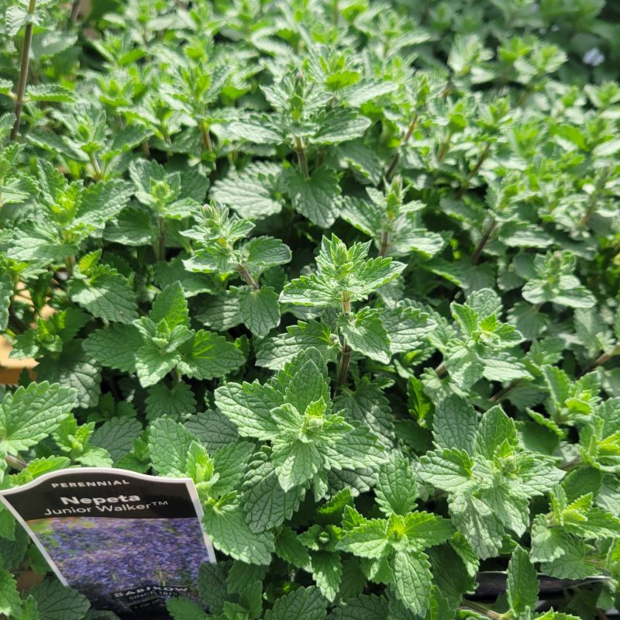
Question: Do you know how wide the serrated leaf at pixel (266, 497) is, in centimeters?
Answer: 2 centimeters

Question: Say the depth of the serrated leaf at pixel (266, 497).
a) 32 centimeters
b) 18 centimeters
Answer: a

